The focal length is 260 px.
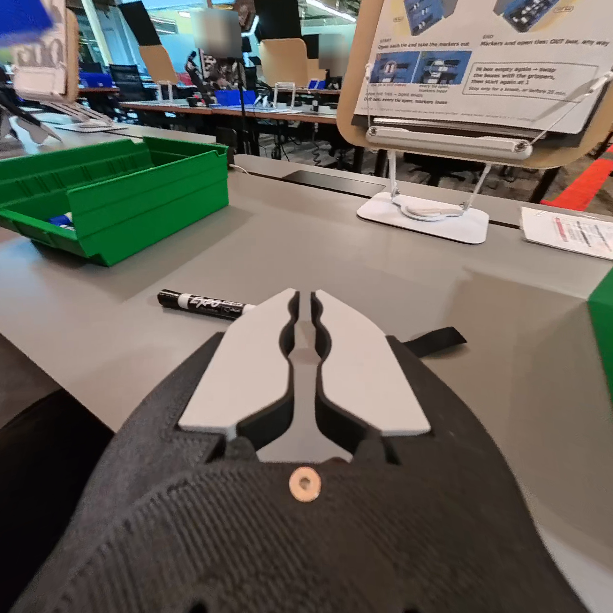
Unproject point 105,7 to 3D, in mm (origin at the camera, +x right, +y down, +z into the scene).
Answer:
(-3545, -5282, 4543)

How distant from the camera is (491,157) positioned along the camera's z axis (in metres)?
0.345

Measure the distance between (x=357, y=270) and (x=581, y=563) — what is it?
0.300m

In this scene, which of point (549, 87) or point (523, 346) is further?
point (549, 87)

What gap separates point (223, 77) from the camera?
2.555m

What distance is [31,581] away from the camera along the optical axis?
19.5 centimetres

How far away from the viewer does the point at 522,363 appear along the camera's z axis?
9.66 inches

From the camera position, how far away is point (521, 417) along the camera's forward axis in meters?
0.205

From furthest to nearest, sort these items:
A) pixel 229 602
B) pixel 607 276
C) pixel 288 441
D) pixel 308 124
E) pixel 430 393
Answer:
pixel 308 124 > pixel 607 276 > pixel 288 441 > pixel 430 393 > pixel 229 602

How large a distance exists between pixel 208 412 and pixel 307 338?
0.197 m

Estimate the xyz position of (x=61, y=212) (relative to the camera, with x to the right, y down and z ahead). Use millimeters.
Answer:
(-411, -157, 431)

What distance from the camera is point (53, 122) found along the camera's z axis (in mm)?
1002

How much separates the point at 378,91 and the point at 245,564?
506 mm

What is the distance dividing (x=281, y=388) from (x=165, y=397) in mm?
32

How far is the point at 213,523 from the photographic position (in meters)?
0.045

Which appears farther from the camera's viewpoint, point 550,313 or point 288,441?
point 550,313

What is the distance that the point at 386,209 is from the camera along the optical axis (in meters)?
0.517
